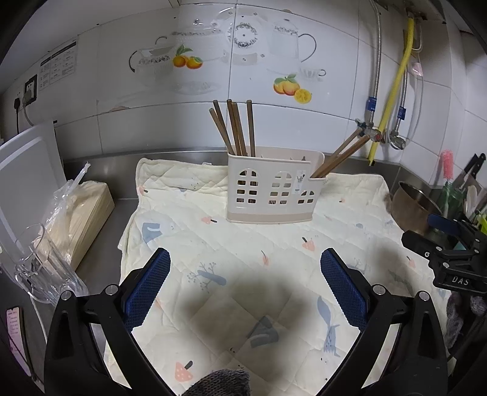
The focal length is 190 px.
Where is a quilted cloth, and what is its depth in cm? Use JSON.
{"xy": [246, 298], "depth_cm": 23.9}
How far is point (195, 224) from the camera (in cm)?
36.0
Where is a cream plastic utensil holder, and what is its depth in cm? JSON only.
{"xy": [271, 187], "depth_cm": 33.9}
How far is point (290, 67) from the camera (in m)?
0.345
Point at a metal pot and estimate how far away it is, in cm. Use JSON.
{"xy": [404, 206], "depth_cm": 36.7}
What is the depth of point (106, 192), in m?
0.351
